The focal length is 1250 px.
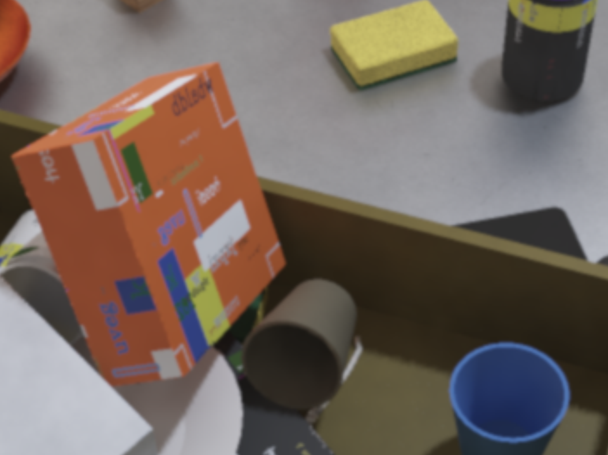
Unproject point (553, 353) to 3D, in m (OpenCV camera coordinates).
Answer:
(0.207, 0.105, 1.021)

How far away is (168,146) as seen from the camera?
879 millimetres

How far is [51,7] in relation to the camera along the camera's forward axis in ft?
4.466

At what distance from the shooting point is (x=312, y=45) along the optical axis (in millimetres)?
1310

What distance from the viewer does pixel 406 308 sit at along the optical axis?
3.445ft

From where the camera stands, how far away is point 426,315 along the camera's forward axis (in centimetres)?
104.6

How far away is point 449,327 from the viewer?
104.7 cm

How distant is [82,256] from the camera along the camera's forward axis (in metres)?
0.833

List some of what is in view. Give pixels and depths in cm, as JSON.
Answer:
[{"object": "sponge", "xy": [394, 44], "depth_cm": 126.1}]

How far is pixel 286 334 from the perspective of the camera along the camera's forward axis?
3.166 feet
